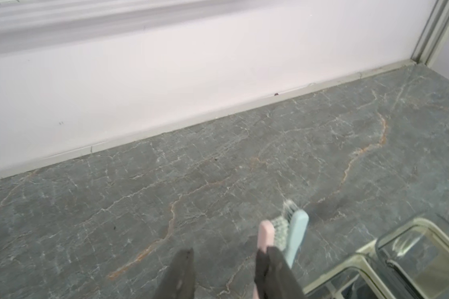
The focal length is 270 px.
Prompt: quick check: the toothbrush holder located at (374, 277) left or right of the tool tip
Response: Confirmed: right.

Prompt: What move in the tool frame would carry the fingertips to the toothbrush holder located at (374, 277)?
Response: Move 12.0cm to the right, 11.7cm down and 7.1cm forward.

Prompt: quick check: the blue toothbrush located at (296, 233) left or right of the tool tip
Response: Confirmed: right.

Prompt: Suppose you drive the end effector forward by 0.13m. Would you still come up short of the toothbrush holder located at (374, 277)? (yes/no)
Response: no

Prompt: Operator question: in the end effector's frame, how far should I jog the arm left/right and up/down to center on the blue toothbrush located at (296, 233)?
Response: The in-plane displacement from the gripper axis to the blue toothbrush located at (296, 233) amounts to 4.5cm to the right and 4.8cm down.

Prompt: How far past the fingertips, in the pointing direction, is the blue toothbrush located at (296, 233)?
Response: Approx. 5.2cm.

